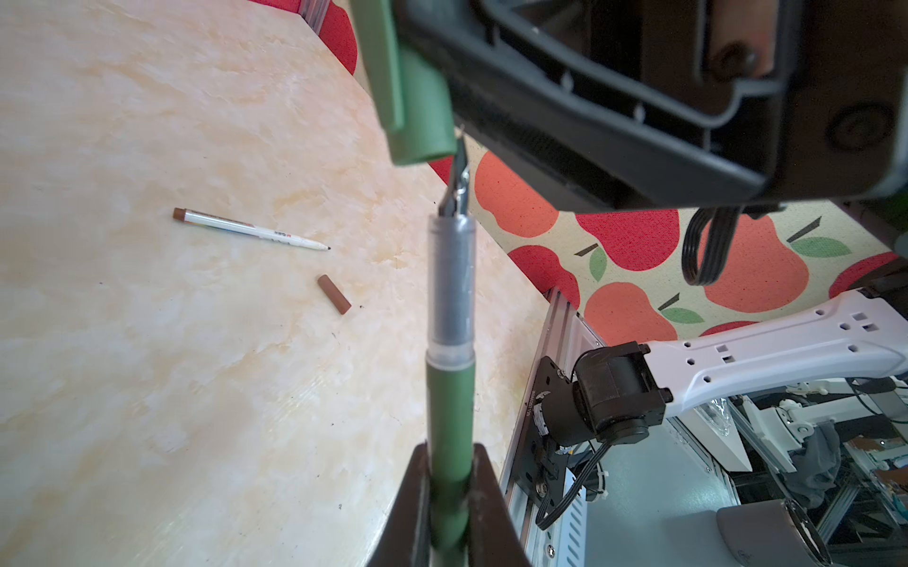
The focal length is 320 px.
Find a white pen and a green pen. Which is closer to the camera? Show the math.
White pen: at (194, 217), depth ~ 27.1 cm
Green pen: at (452, 227), depth ~ 6.3 cm
Depths: 6.3 < 27.1
Closer: green pen
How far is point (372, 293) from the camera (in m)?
0.36
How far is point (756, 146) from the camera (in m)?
0.06
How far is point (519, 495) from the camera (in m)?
0.34
